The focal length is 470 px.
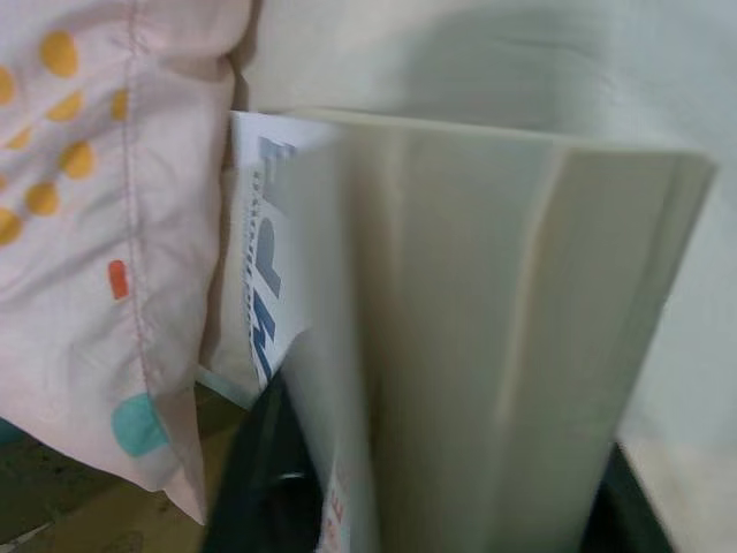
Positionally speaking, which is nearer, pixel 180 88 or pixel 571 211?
pixel 571 211

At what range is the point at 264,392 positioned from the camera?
78 mm

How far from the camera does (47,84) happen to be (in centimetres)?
18.2

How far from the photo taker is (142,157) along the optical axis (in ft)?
0.699

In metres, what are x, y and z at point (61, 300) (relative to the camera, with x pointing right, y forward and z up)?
(-0.137, 0.207, -0.013)

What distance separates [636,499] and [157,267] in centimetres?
22.2

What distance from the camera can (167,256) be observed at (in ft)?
0.770

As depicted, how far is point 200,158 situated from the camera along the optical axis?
0.232 m

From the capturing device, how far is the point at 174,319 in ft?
0.813

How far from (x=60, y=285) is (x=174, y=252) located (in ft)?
0.169

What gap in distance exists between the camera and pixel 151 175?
0.218m

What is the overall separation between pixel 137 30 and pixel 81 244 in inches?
3.76

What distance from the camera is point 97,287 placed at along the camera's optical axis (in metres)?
0.215

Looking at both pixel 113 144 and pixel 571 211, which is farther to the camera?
pixel 113 144

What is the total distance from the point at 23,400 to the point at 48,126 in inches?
4.72

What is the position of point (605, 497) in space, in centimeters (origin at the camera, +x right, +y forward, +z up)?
(3.5, 6.8, -3.4)

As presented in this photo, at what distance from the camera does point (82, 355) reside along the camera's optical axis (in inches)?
8.57

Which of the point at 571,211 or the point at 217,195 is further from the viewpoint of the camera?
the point at 217,195

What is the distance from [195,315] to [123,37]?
0.139 m

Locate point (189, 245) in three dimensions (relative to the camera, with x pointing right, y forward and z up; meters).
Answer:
(-0.094, 0.243, 0.013)

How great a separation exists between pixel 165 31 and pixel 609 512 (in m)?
0.236
